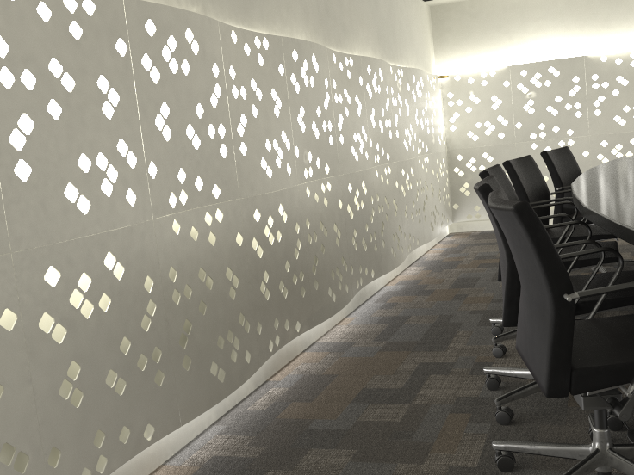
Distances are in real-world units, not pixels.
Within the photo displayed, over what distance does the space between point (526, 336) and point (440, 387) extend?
95 cm

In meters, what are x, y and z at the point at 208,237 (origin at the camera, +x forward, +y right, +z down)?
(2.74, -0.39, 0.00)

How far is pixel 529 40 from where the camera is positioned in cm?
648

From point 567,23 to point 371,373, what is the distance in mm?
4453

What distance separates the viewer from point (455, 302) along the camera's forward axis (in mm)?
4133

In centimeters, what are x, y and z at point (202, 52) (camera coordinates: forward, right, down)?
(262, -39, -63)

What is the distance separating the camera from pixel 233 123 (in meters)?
2.83

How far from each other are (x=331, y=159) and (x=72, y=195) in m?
1.97

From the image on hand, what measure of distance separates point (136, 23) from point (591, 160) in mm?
4929

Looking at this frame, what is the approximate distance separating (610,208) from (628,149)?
4.42 meters

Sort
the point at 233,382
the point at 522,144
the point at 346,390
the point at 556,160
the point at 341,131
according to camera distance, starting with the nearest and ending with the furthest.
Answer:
1. the point at 233,382
2. the point at 346,390
3. the point at 341,131
4. the point at 556,160
5. the point at 522,144

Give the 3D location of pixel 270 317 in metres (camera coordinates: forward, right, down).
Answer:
(3.07, -0.18, 0.32)

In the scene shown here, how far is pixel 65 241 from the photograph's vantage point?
1.89m

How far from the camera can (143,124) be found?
228 cm

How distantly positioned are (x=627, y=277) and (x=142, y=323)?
1.55m

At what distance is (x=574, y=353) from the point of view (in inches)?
70.5

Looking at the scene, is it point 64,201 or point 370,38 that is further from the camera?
point 370,38

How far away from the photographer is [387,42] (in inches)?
207

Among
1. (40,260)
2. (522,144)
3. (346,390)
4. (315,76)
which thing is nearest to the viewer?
(40,260)

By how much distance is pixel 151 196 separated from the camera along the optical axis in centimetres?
230

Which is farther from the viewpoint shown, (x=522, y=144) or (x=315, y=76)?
(x=522, y=144)

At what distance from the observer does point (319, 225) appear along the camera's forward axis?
3.64m

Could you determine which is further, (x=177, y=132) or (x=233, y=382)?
(x=233, y=382)
